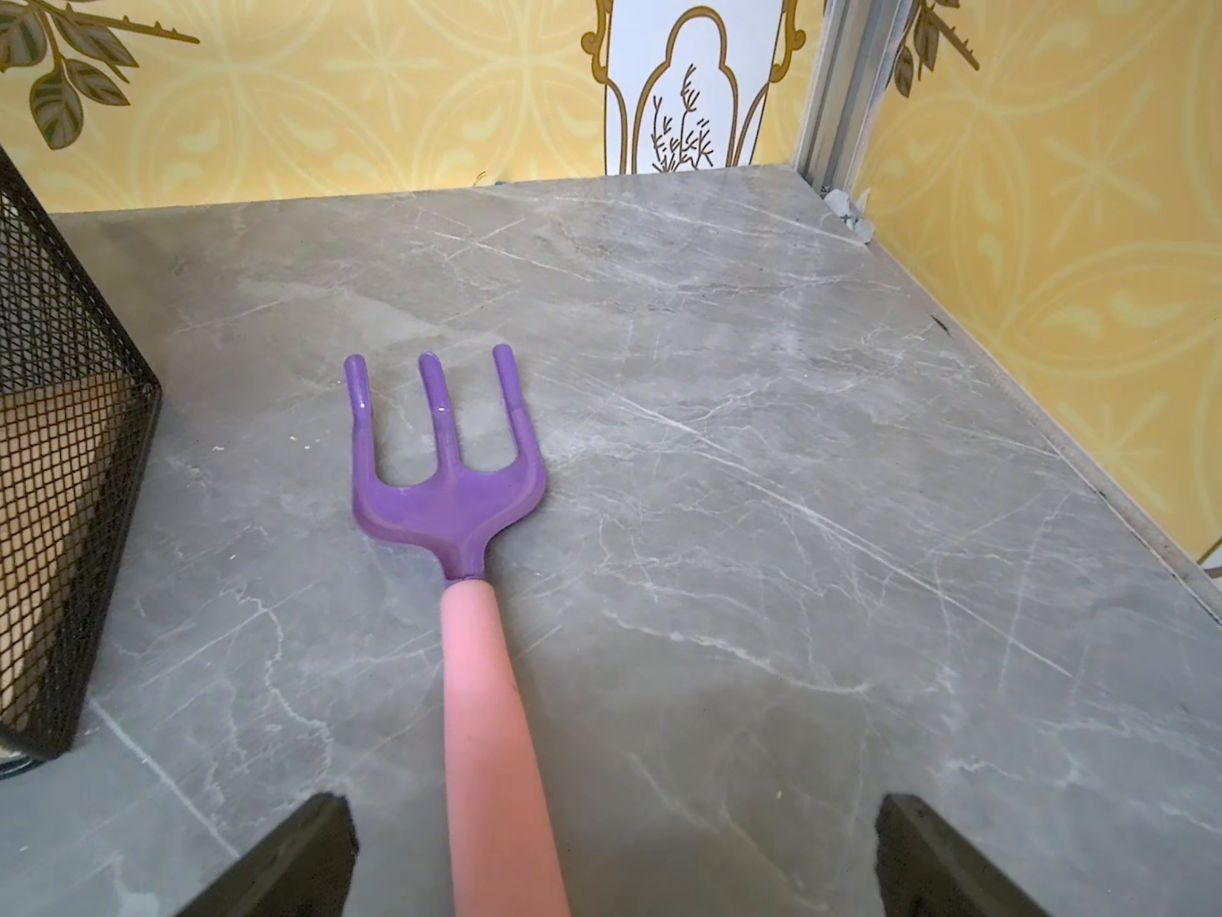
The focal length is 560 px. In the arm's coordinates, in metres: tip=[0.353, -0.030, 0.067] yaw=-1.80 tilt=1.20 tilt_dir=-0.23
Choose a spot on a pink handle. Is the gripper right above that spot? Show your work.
Pink handle: pixel (512, 908)
Where the gripper would land: (600, 895)
Gap right in the picture ≈ -0.020 m
Gap up in the picture ≈ -0.005 m
Picture right, in the arm's axes = (cos(yaw), sin(yaw)) = (cos(-1.80), sin(-1.80)) = (-0.227, -0.974)
Picture up, in the arm's axes = (-sin(yaw), cos(yaw)) = (0.974, -0.227)
Move = gap right × picture right + gap up × picture up = -0.020 × (-0.227, -0.974) + (-0.005) × (0.974, -0.227) = (0.000, 0.021) m
Goal = tip + move = (0.353, -0.030) + (0.000, 0.021) = (0.353, -0.009) m
Distance to move = √(0.000² + 0.021²) = 0.021 m
Lined up (within 0.02 m)? 0.021 ≥ 0.02, so no
